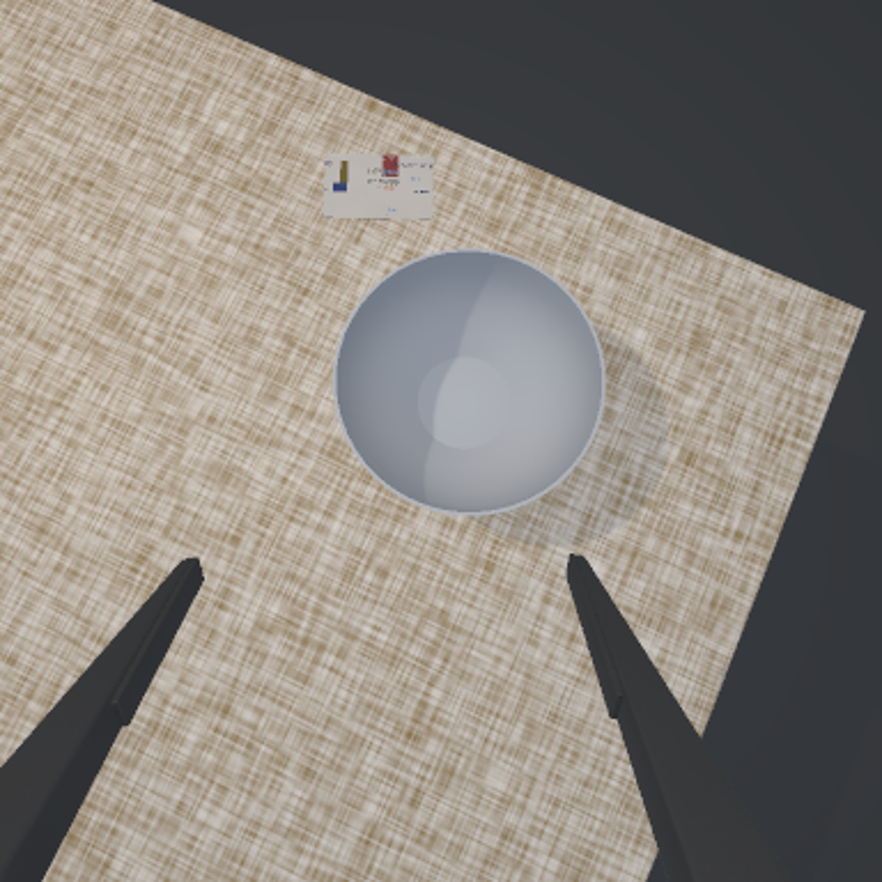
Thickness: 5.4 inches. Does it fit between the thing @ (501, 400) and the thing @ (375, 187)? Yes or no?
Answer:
no
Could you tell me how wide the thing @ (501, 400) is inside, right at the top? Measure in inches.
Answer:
6.4
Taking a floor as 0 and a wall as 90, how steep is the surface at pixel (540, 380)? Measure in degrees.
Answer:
44
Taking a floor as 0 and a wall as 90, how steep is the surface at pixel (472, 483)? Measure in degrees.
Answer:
50
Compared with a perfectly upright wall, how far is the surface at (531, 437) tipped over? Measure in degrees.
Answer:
46
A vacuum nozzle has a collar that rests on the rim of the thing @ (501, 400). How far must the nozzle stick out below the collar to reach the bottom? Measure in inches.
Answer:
3.0
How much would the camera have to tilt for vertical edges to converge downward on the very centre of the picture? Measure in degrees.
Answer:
7
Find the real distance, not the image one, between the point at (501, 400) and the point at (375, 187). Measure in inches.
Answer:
7.8
